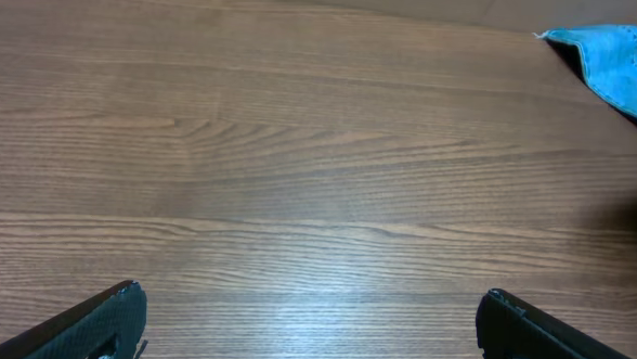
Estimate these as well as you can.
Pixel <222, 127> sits 40.2 centimetres from the camera.
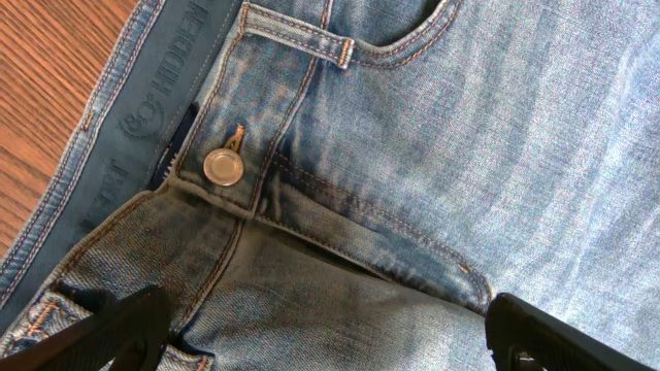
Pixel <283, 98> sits 15.8 centimetres from the camera.
